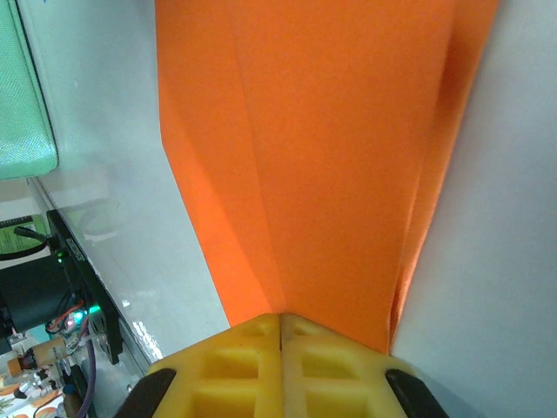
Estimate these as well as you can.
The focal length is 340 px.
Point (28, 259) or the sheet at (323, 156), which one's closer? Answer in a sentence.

Comparing the sheet at (323, 156) with point (28, 259), the nearer to the camera is the sheet at (323, 156).

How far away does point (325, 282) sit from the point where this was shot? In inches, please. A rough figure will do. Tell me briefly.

In camera coordinates, point (325, 282) has a depth of 3 in.

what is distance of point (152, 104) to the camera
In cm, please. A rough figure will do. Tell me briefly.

Point (152, 104) is at a depth of 12 cm.

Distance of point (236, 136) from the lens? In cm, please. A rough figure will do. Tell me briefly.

Along the camera's viewing axis, point (236, 136) is 9 cm out.

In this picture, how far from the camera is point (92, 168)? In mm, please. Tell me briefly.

Point (92, 168) has a depth from the camera of 216 mm.

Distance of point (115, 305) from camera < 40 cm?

Yep

